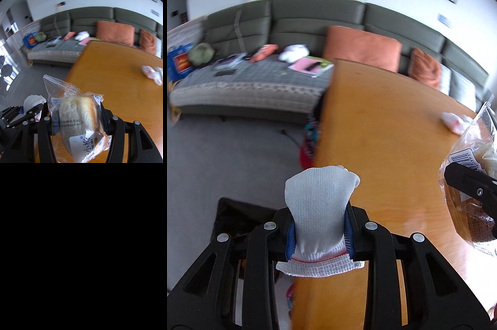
| farther object (the spot at pixel (201, 239) | the wooden table at pixel (391, 131)) | spot at pixel (201, 239) |
| the spot at pixel (309, 124) farther than the white knit glove at pixel (319, 213) by (cm) | 52.4 |
| the spot at pixel (210, 96) z distance from camera (cm) | 72.7 |
| the spot at pixel (389, 205) distance to camera (cm) | 19.9 |
